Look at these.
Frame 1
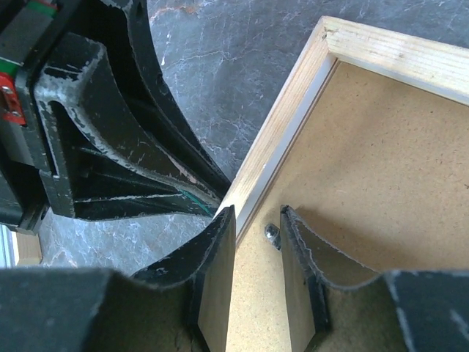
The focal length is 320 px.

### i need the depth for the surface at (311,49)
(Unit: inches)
Approximately 6 in.

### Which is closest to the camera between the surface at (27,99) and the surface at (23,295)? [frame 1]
The surface at (23,295).

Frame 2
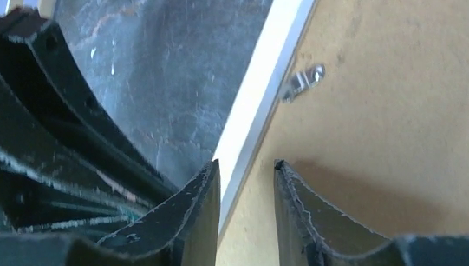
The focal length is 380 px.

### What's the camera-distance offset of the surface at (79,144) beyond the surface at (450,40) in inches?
Approximately 2 in.

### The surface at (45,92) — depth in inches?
Approximately 6 in.

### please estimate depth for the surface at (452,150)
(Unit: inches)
Approximately 4 in.

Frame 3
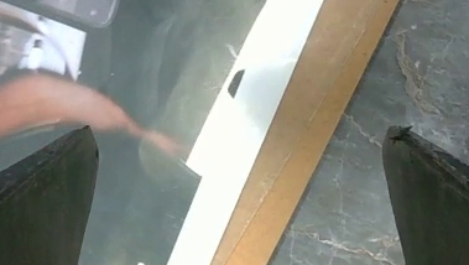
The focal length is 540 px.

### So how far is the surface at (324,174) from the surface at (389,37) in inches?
Approximately 2 in.

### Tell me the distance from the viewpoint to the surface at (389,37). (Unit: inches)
Approximately 7 in.

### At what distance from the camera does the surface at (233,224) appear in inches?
Approximately 8 in.

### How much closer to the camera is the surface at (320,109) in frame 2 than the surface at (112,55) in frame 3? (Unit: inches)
3 in.

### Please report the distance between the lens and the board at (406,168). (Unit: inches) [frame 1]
Approximately 5 in.

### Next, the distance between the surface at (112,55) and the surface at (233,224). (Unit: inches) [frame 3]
Approximately 3 in.

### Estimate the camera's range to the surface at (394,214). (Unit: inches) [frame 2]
Approximately 5 in.

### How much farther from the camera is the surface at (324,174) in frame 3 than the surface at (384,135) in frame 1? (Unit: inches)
3 in.

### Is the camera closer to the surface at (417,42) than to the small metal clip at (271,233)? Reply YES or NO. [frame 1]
YES.

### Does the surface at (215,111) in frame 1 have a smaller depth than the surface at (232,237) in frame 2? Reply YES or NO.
NO.

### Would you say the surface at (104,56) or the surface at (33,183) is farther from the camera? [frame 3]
The surface at (104,56).

